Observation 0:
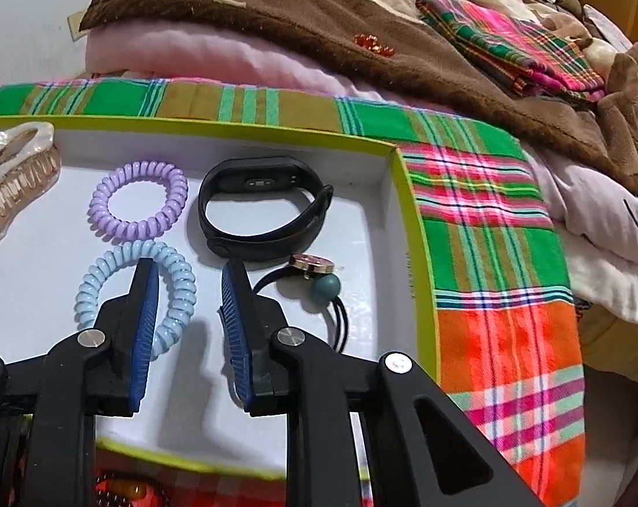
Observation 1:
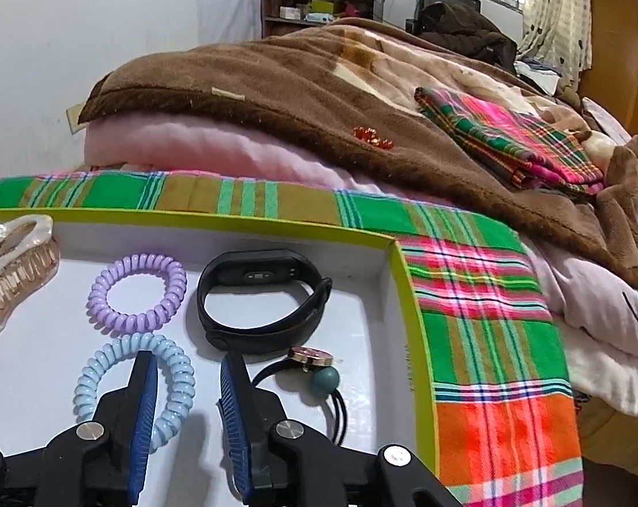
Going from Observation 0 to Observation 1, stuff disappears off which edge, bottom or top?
bottom
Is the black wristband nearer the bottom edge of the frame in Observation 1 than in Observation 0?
yes
